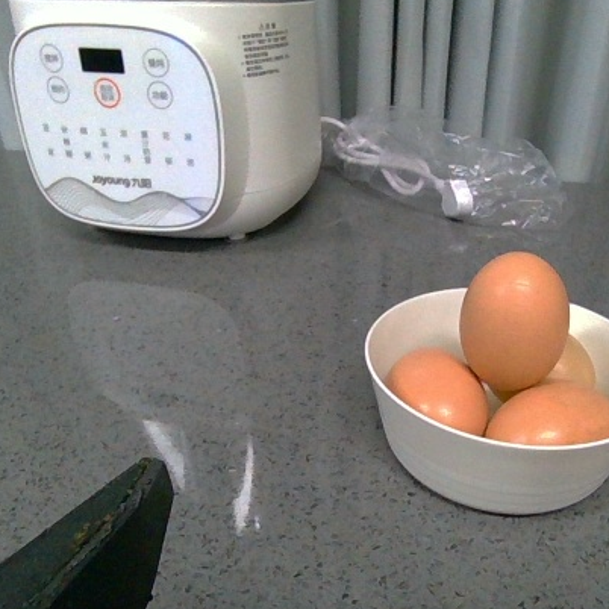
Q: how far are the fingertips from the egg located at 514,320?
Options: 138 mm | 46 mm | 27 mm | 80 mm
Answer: 138 mm
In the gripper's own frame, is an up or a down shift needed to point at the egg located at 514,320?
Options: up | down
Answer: down
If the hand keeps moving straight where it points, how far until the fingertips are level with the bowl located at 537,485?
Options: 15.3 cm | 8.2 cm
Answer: 8.2 cm
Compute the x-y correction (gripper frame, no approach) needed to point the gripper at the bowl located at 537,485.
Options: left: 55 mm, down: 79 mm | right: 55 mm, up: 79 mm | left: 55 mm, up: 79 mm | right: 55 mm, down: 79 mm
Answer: right: 55 mm, down: 79 mm
